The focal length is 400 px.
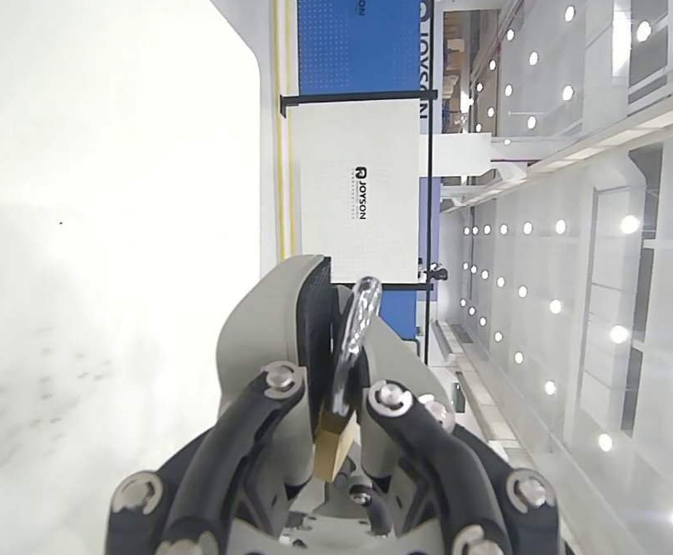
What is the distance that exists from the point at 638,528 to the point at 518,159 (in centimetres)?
820.6

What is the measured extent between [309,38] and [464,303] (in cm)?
977.3

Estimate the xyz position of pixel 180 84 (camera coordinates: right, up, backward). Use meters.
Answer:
(-0.145, 0.179, -0.374)

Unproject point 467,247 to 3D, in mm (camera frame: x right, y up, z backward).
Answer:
(3734, 844, -11224)

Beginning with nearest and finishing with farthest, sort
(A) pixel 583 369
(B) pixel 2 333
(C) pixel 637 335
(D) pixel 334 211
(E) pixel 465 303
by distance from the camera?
(B) pixel 2 333, (D) pixel 334 211, (C) pixel 637 335, (A) pixel 583 369, (E) pixel 465 303

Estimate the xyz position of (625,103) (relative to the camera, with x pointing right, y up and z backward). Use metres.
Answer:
(5.192, 3.132, -6.907)

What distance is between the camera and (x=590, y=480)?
26.731 ft

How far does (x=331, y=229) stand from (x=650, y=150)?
750.0 cm

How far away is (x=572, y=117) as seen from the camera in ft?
27.580

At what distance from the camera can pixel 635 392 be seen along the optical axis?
7660 mm

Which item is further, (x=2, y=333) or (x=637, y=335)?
(x=637, y=335)

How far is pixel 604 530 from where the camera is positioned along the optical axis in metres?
7.284

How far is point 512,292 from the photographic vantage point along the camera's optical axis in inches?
413.58

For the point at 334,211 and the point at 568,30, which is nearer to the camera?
the point at 334,211

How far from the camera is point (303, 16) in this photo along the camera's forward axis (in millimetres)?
2898

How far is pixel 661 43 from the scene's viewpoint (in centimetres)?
605.2

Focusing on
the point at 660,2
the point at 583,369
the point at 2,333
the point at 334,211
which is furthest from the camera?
the point at 583,369

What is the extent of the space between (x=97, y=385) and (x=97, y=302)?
0.060m

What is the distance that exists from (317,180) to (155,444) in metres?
2.866

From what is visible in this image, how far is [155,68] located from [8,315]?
23.3cm

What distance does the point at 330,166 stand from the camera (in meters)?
3.037

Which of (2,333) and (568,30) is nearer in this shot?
(2,333)

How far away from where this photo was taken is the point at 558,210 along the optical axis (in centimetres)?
934.0
